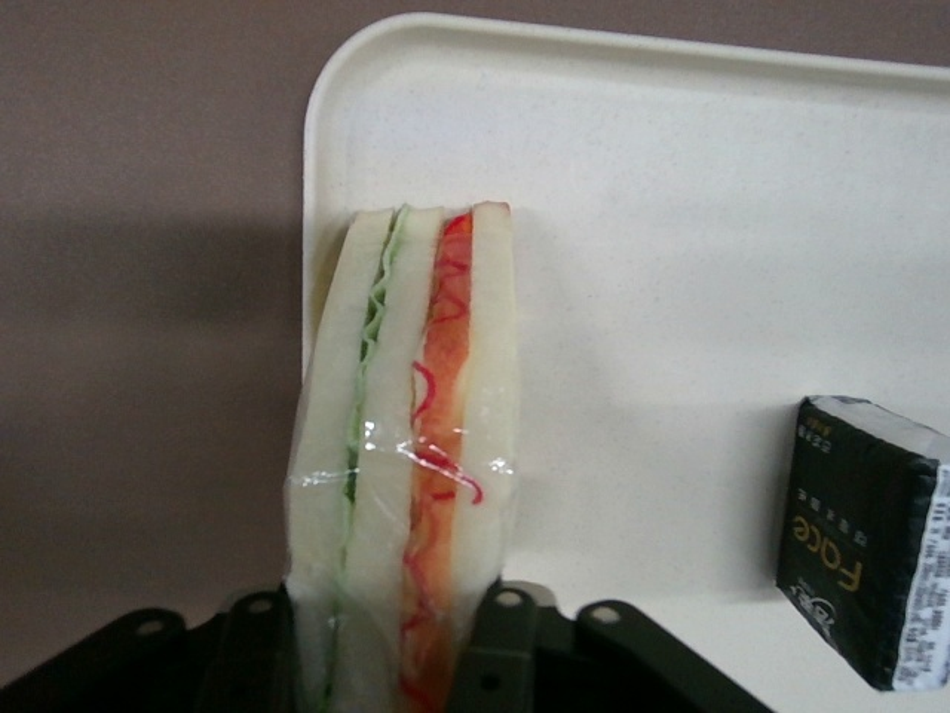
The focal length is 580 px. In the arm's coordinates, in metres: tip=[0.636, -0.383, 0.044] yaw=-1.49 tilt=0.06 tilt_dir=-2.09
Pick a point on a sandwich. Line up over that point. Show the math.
Sandwich: pixel (408, 446)
Where the gripper would land: (436, 548)
Gap right in the image ≈ -0.005 m
Gap up in the image ≈ 0.043 m
Image right, in the arm's axes = (cos(yaw), sin(yaw)) = (cos(-1.49), sin(-1.49)) = (0.081, -0.997)
Image up, in the arm's axes = (-sin(yaw), cos(yaw)) = (0.997, 0.081)
Move = gap right · image right + gap up · image up = -0.005 · (0.081, -0.997) + 0.043 · (0.997, 0.081) = (0.042, 0.008) m
New position = tip + move = (0.636, -0.383) + (0.042, 0.008) = (0.678, -0.375) m
Length of the move = √(0.042² + 0.008²) = 0.043 m
Already lined up (within 0.02 m)? 0.043 ≥ 0.02, so no
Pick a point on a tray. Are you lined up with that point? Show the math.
Tray: pixel (713, 222)
Where the gripper would land: (436, 548)
Gap right in the image ≈ 0.090 m
Gap up in the image ≈ 0.091 m
Image right, in the arm's axes = (cos(yaw), sin(yaw)) = (cos(-1.49), sin(-1.49)) = (0.081, -0.997)
Image up, in the arm's axes = (-sin(yaw), cos(yaw)) = (0.997, 0.081)
Move = gap right · image right + gap up · image up = 0.090 · (0.081, -0.997) + 0.091 · (0.997, 0.081) = (0.098, -0.082) m
New position = tip + move = (0.636, -0.383) + (0.098, -0.082) = (0.734, -0.465) m
Length of the move = √(0.098² + (-0.082)²) = 0.128 m
Lined up (within 0.02 m)? 0.128 ≥ 0.02, so no
